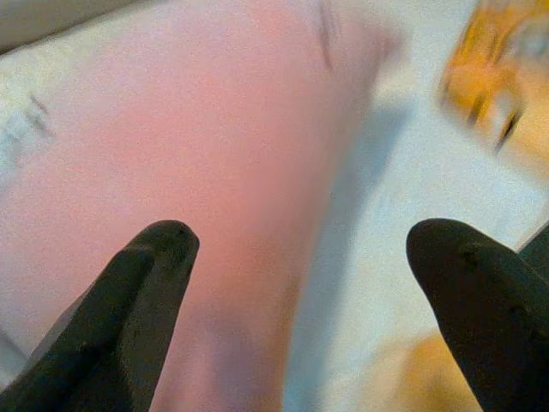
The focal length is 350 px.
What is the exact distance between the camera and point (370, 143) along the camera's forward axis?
0.361m

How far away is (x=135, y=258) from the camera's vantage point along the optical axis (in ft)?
0.248

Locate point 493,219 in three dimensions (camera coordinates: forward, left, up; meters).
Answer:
(0.271, -0.168, -0.011)

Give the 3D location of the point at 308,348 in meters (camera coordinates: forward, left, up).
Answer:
(0.219, -0.020, -0.090)

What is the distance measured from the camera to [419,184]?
31.3 centimetres

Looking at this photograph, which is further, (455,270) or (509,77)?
(509,77)

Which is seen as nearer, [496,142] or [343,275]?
[343,275]

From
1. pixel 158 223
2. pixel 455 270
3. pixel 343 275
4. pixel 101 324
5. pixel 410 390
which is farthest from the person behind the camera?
pixel 343 275

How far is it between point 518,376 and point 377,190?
0.840ft

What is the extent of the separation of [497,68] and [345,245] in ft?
1.108

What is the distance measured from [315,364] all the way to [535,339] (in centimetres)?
17.3

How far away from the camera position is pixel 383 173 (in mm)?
328

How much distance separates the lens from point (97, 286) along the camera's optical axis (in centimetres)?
7.0

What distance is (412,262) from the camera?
0.338ft

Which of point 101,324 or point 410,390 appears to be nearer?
point 101,324

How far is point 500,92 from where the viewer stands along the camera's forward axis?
0.388m

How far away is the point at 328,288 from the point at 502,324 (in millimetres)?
181

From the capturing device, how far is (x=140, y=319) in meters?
0.067

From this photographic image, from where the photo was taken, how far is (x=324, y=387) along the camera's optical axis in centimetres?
20.7

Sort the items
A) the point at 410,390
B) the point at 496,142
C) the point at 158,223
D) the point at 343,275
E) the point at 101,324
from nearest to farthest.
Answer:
the point at 101,324 < the point at 158,223 < the point at 410,390 < the point at 343,275 < the point at 496,142

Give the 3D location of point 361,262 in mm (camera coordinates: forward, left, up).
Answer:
(258, -63, -42)

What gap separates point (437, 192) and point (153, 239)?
0.276 m

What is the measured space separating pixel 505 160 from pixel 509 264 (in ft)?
0.982
